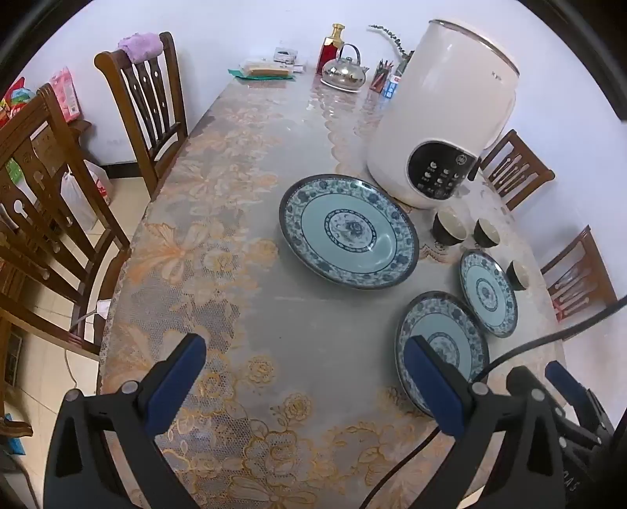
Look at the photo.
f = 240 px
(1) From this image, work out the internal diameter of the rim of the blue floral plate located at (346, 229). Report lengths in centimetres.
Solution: 16.1
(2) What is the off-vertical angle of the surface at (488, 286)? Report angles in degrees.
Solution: 89
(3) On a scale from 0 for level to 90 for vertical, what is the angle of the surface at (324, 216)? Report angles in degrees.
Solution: 3
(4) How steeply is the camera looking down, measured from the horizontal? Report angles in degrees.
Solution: 53
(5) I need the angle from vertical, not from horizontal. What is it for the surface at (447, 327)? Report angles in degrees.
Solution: 85
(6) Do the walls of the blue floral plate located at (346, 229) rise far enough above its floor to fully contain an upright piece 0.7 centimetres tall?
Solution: Yes.
